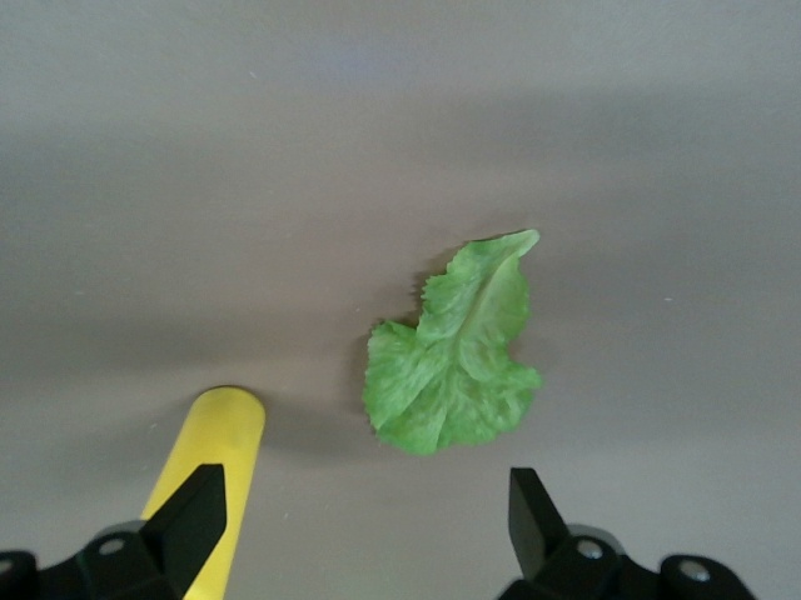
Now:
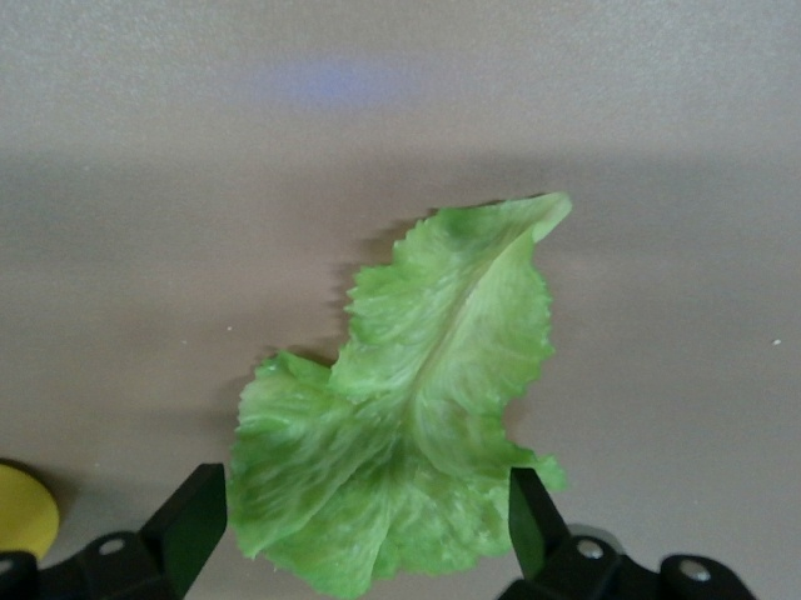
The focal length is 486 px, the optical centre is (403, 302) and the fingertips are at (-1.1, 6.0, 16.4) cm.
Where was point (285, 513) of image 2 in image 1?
[393, 405]
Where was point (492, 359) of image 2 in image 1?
[499, 319]
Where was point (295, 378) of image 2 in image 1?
[397, 334]
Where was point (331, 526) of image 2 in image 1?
[414, 415]
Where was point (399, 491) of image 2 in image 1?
[451, 394]
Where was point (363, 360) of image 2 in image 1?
[431, 323]
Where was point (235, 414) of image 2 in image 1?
[366, 354]
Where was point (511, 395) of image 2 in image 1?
[510, 337]
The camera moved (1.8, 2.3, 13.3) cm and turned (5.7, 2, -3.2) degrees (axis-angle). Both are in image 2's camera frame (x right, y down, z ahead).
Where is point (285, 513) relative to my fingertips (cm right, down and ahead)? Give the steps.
In image 1: (393, 405)
Lens distortion: small
Corrected for the turn = (393, 405) rotated by (-5.7, -2, 3.2) degrees = (368, 456)
Parallax in x = 368 - 285 = 83 px
Pixels from centre = 368 - 403 = -35 px
Depth = (focal length * move right - pixels from centre * move ahead) / parallax = (486 * 1.8 - (-35) * 13.3) / 83 = (874.8 - (-465.5)) / 83 = 1340.3 / 83 = 16.1 cm
Right of the camera = (x - centre x) * depth / focal length = (285 - 403) * 16.1 / 486 = -3.9 cm
Down from the camera = (y - centre y) * depth / focal length = (513 - 302) * 16.1 / 486 = 7.0 cm
Offset = (right, down, depth) - fingertips = (-3.9, 7.0, 16.1) - (-1.1, 6.0, 16.4) = (-2.8, 1.0, -0.3) cm
Is that point where the fingertips would close? maybe
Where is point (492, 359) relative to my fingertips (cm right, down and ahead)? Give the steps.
In image 1: (499, 319)
Lens distortion: small
Corrected for the turn = (499, 319) rotated by (-5.7, -2, 3.2) degrees = (480, 372)
Parallax in y = 372 - 359 = 13 px
Pixels from centre = 372 - 302 = 70 px
Depth = (focal length * move down - pixels from centre * move ahead) / parallax = (486 * 2.3 - 70 * 13.3) / 13 = (1117.8 - 931) / 13 = 186.8 / 13 = 14.4 cm
Right of the camera = (x - centre x) * depth / focal length = (492 - 403) * 14.4 / 486 = 2.6 cm
Down from the camera = (y - centre y) * depth / focal length = (359 - 302) * 14.4 / 486 = 1.7 cm
Offset = (right, down, depth) - fingertips = (2.6, 1.7, 14.4) - (-1.1, 6.0, 16.4) = (3.7, -4.3, -2.0) cm
Is that point where the fingertips would close? no
